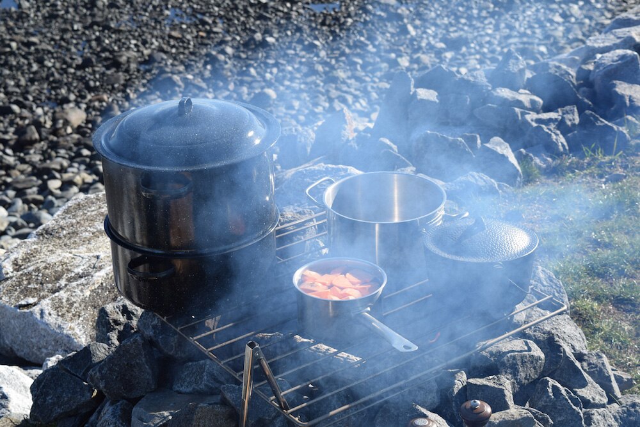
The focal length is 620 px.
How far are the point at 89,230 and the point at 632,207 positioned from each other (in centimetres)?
474

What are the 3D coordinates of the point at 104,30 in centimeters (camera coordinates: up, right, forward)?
(349, -411, 1187)

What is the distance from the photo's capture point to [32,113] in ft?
30.5

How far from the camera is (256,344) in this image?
2.62m

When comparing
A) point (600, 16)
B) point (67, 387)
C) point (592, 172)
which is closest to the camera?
point (67, 387)

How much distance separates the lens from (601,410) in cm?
335

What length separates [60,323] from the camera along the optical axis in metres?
4.24

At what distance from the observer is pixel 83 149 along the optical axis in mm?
8438

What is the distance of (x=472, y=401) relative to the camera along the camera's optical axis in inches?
106

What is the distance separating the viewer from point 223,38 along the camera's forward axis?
37.8ft

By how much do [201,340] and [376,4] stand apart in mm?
11231

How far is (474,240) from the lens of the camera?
3.21 meters

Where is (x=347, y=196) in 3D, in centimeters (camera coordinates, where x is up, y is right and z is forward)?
(11, 18, 402)

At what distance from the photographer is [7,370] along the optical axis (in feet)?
13.2

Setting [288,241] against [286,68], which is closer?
[288,241]

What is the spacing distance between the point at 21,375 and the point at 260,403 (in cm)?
198

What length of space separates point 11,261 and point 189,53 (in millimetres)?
6933

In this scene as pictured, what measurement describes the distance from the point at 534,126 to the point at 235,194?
15.4ft

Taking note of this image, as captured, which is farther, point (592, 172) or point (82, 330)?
point (592, 172)

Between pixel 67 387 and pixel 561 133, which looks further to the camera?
pixel 561 133

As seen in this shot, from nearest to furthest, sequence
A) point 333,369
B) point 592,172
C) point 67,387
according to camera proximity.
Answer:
1. point 333,369
2. point 67,387
3. point 592,172

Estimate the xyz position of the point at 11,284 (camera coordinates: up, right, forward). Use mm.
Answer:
(-521, -2265, 4566)

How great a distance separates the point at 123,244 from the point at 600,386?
279 centimetres
